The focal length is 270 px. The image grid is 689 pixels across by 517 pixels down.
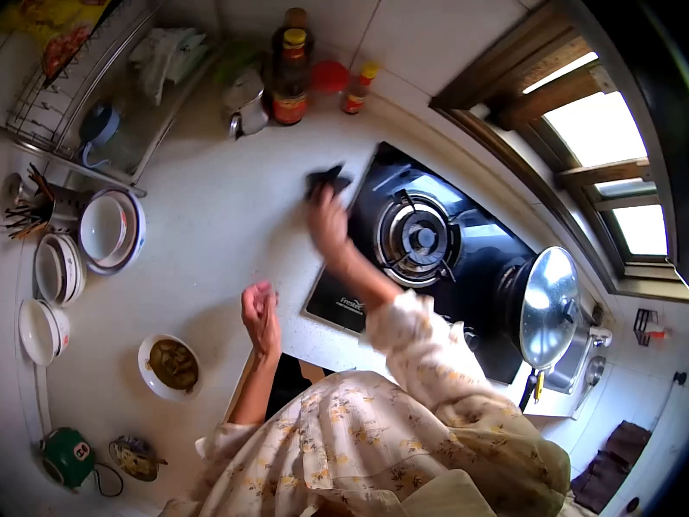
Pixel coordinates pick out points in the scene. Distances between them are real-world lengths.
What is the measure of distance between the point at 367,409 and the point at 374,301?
0.164 m

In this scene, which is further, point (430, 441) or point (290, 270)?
point (290, 270)

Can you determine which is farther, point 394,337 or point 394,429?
point 394,337

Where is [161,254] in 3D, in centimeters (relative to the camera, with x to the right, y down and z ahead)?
(-36.4, -0.9, 44.2)

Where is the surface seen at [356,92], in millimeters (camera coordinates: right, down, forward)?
(32, -335, 465)

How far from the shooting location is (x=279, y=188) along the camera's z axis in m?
0.508

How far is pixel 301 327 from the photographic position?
0.531m

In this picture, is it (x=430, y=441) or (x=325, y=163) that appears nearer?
(x=430, y=441)

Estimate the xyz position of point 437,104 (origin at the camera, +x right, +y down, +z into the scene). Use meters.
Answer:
(0.196, -0.311, 0.454)

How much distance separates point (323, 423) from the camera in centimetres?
25.1

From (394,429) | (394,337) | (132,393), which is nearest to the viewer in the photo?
(394,429)

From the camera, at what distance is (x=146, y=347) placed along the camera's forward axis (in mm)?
418

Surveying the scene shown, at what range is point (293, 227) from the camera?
51.5 centimetres

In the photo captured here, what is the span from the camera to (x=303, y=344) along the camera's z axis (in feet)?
1.743

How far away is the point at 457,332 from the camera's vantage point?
34.0 centimetres

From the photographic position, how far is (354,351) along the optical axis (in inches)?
22.16

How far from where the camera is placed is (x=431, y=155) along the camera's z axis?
0.595m

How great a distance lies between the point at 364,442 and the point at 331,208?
37.9cm

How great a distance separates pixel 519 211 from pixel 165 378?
101.8 centimetres

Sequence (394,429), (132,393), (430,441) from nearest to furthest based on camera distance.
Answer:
(430,441) < (394,429) < (132,393)

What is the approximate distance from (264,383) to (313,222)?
279mm

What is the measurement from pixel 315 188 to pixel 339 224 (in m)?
0.103

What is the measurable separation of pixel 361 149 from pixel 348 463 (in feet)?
1.847
